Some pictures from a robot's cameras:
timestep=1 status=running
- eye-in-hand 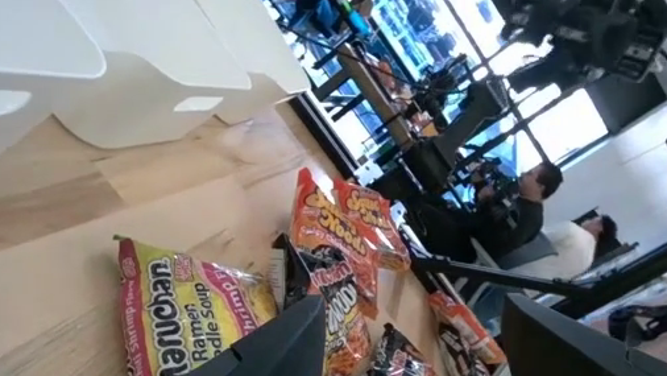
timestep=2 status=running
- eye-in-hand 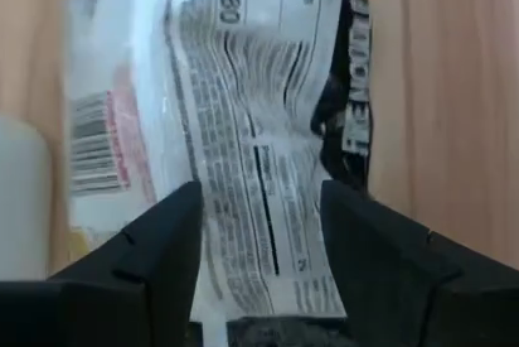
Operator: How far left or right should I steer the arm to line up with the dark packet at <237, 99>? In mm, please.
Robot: 6 mm to the left
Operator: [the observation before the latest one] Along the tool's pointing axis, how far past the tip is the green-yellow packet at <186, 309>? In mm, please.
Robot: 115 mm
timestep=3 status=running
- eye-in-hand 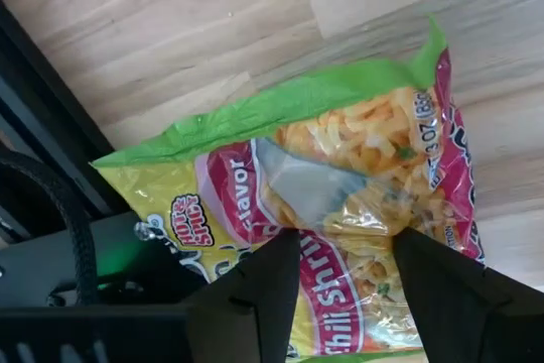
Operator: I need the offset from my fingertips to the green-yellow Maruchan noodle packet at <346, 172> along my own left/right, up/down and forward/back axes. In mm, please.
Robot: 3 mm to the left, 27 mm up and 8 mm back
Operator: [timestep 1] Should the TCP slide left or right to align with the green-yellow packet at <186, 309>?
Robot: Left
